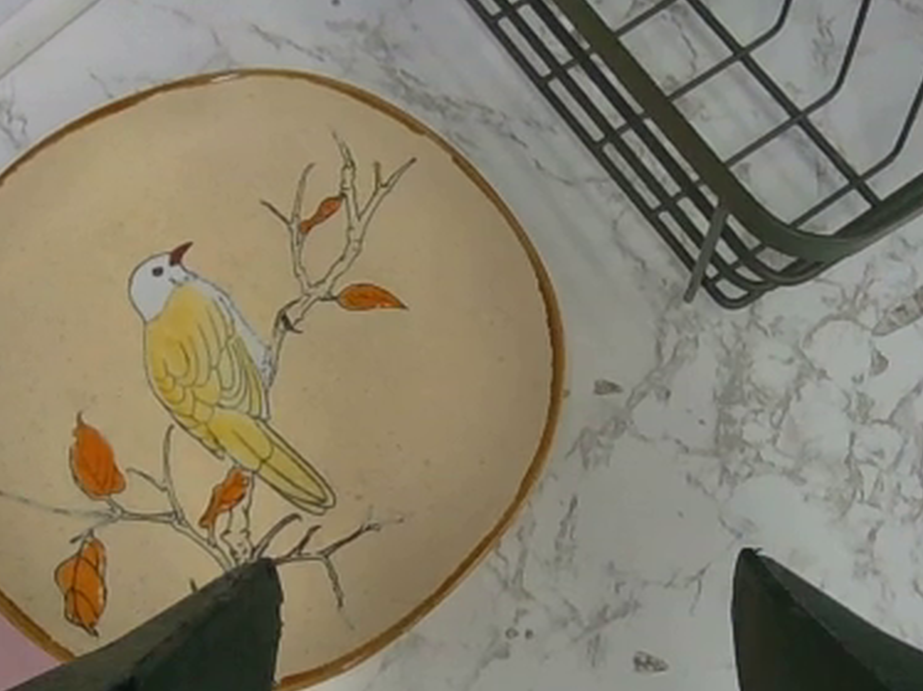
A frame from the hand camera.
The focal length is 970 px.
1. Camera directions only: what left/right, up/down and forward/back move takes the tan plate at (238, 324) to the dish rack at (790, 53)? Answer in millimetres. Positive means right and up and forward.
[191, 105, 38]
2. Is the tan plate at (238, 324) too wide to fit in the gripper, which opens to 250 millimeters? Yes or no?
No.
